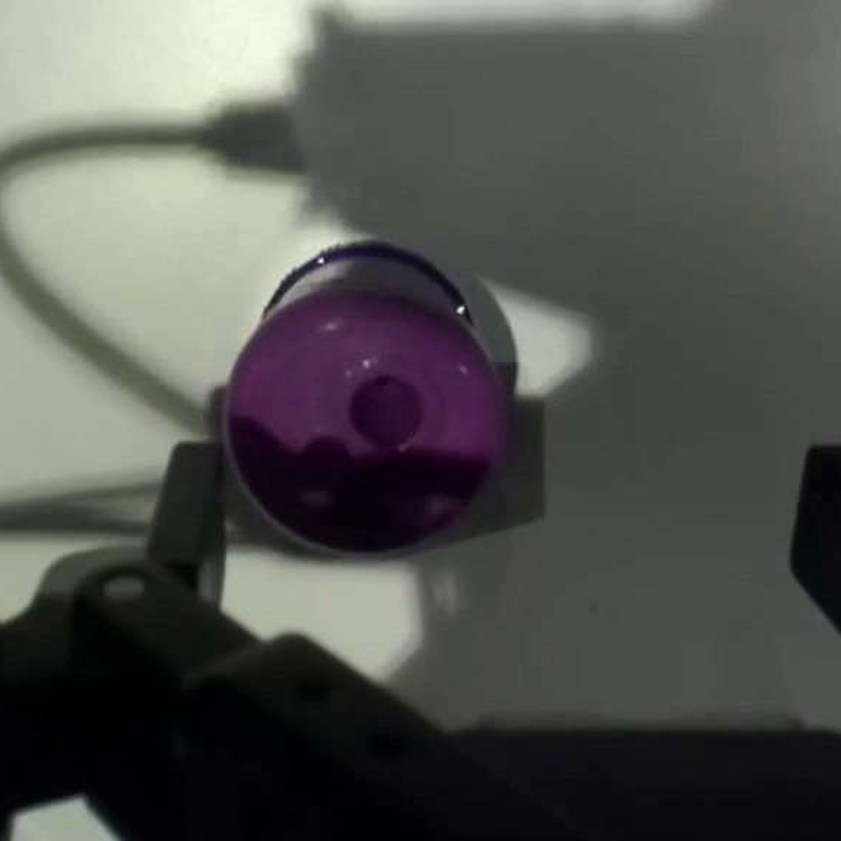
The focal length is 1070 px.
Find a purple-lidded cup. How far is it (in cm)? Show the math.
Position in the image: (362, 390)
Edges: (256, 330), (485, 483)
Apparent span = sqrt((485 - 256)^2 + (483 - 330)^2) = 275 px
Physical span ≈ 4.3 cm
Depth = focal length * physical span / apparent span = 1070 * 4.3 / 275 = 16.7 cm
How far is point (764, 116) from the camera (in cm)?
20.9
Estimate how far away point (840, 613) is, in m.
0.15
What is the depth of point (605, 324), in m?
0.22
